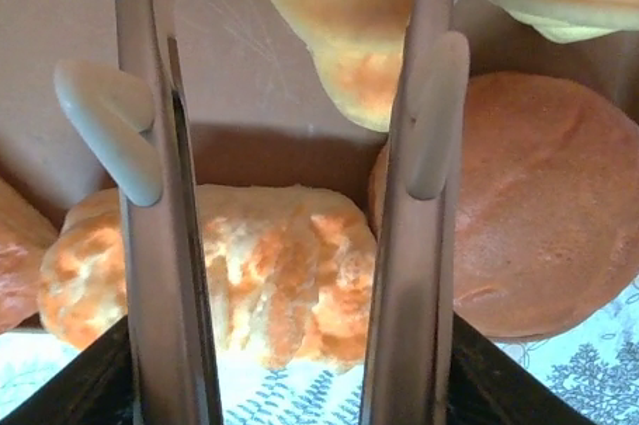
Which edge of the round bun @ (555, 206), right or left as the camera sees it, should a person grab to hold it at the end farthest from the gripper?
right
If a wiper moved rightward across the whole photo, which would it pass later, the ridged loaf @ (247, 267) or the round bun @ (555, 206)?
the round bun
